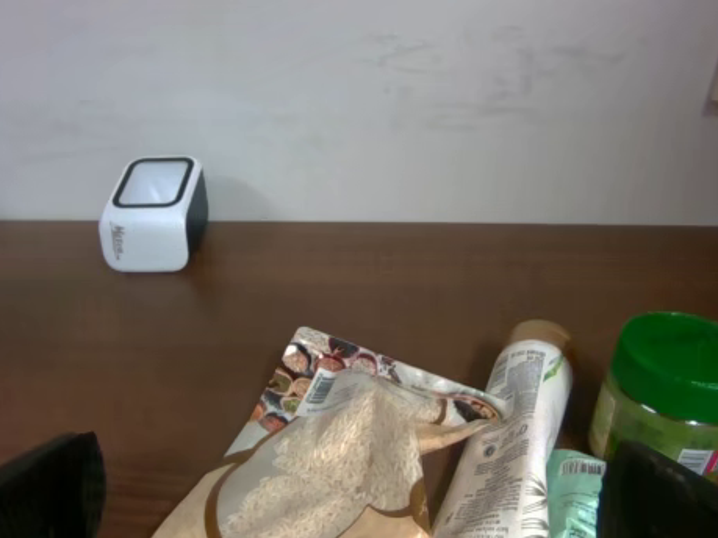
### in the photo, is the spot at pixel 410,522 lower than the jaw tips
yes

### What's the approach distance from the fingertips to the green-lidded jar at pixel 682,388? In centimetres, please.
12.5 cm

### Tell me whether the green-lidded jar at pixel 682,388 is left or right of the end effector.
right

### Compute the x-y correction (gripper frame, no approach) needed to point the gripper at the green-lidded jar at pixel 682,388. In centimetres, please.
16.0 cm to the right / 7.4 cm down

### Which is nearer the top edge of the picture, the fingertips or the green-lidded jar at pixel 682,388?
the green-lidded jar at pixel 682,388

